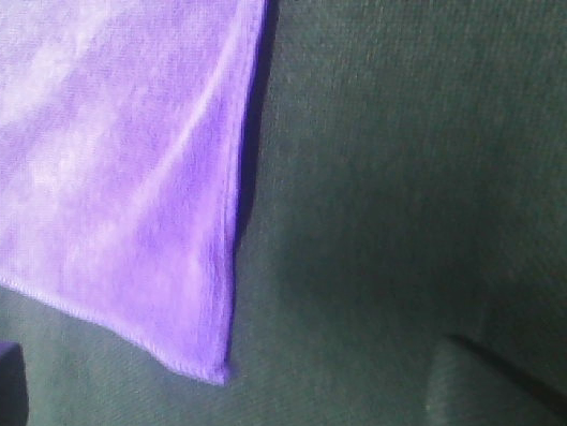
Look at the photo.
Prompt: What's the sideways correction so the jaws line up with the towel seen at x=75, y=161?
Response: 6.0 centimetres to the left

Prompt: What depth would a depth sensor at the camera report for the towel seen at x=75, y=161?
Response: 22.5 centimetres

